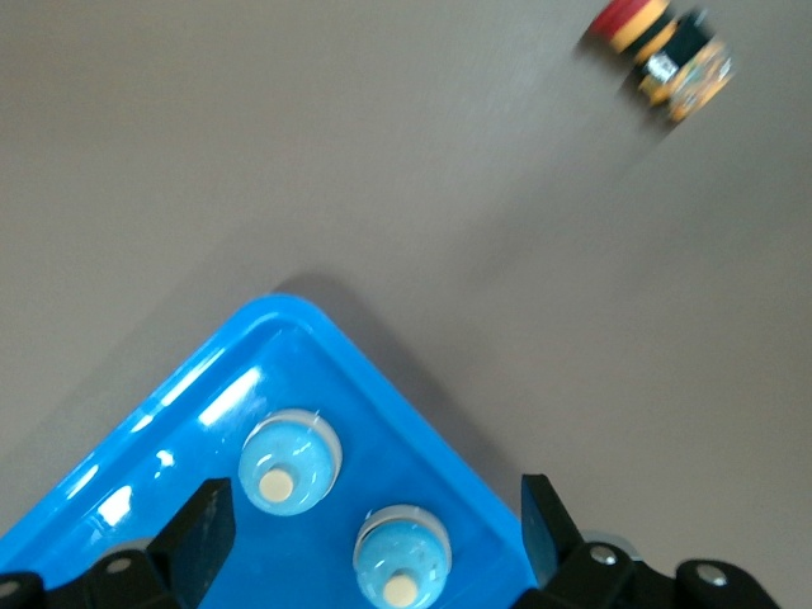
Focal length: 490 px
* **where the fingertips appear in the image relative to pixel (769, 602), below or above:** above
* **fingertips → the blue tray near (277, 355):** 177 millimeters
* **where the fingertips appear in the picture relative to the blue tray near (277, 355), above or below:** below
